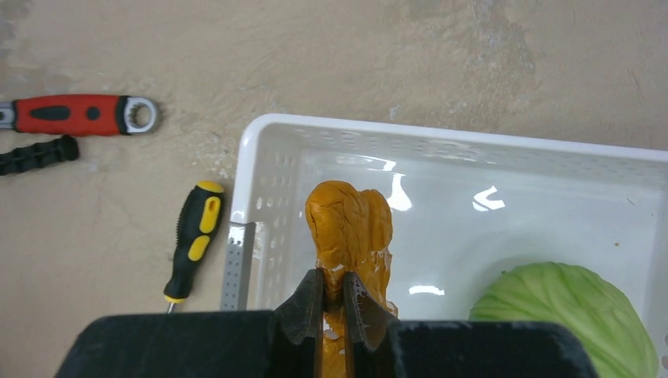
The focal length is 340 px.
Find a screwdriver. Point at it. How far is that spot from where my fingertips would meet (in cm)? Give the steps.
Where the fingertips would meet: at (334, 277), depth ≈ 14.6 cm
Screwdriver: at (200, 216), depth ≈ 26.0 cm
Ahead = object depth - fingertip depth = 26.0 - 14.6 = 11.4 cm
Right of the fingertips ≈ -10.4 cm
Down from the fingertips ≈ -1.9 cm
Straight-line distance = sqrt(ahead^2 + right^2 + down^2) = sqrt(11.4^2 + (-10.4)^2 + (-1.9)^2) = 15.5 cm
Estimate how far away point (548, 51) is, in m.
0.251
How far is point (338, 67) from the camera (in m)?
0.273
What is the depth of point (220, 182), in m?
0.288
